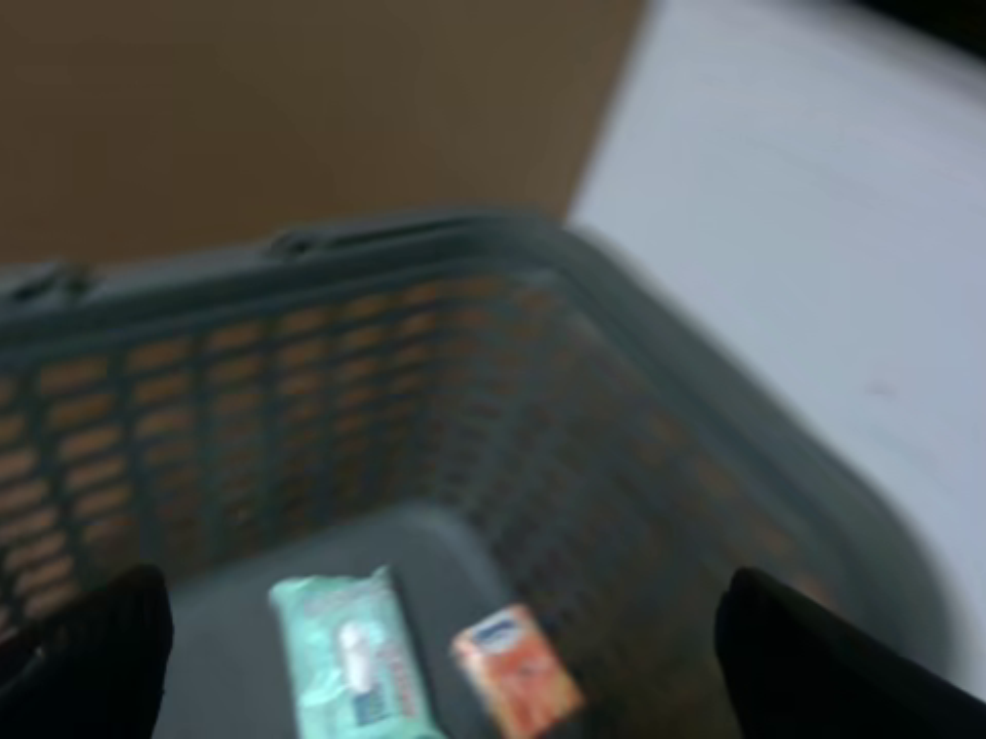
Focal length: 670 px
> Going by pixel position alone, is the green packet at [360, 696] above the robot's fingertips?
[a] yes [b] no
b
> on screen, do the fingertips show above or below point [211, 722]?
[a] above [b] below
a
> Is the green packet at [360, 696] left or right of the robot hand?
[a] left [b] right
a
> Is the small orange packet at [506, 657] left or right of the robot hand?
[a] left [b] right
b
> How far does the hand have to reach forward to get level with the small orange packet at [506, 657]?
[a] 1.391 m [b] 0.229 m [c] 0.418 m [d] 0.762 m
b
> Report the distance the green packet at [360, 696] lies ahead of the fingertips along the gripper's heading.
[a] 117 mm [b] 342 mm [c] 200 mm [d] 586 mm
c
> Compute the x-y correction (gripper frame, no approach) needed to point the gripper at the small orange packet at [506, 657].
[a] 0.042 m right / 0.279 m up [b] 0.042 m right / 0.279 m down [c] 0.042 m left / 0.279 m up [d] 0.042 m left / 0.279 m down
b
